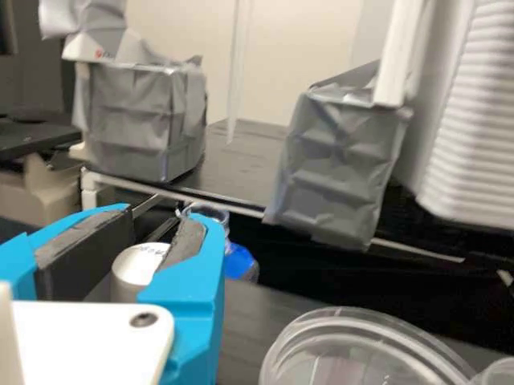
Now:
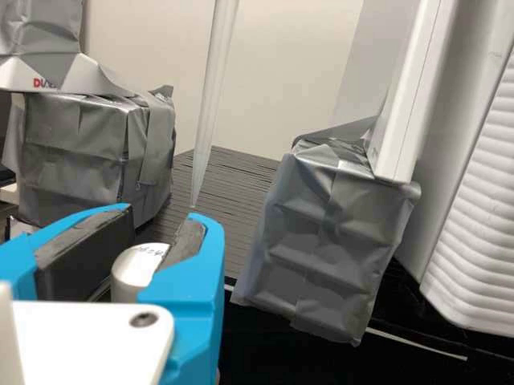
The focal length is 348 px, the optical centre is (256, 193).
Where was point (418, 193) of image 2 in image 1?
[410, 115]
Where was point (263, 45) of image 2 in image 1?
[279, 16]
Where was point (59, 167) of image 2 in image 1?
[119, 123]
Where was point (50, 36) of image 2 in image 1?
[106, 14]
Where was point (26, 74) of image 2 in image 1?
[91, 47]
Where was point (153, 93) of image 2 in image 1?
[187, 61]
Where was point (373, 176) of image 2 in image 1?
[371, 104]
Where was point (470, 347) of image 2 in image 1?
[464, 250]
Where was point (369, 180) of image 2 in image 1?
[369, 108]
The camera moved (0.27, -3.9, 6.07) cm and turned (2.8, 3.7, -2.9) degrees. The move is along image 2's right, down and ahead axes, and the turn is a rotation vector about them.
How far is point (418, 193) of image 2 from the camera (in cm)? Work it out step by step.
Same point in image 1: (410, 115)
Lens distortion: small
With the camera's turn undone = (410, 115) rotated by (-2.8, -3.7, 2.9) degrees = (386, 141)
Parallax in y = 141 − 193 = -52 px
Pixels from centre = 141 − 193 = -52 px
Depth = (focal length × move down − pixels from centre × move ahead) / parallax = (348 × (-3.9) − (-52) × 6.07) / (-52) = (-1357.2 − (-315.64)) / (-52) = -1041.56 / (-52) = 20.0 cm
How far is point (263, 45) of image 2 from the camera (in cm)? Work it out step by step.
Same point in image 1: (279, 16)
Lens distortion: small
With the camera's turn undone = (279, 16) rotated by (-2.8, -3.7, 2.9) degrees = (264, 38)
Parallax in y = 38 − 45 = -7 px, too small to triangulate
Depth ≈ 76.3 cm
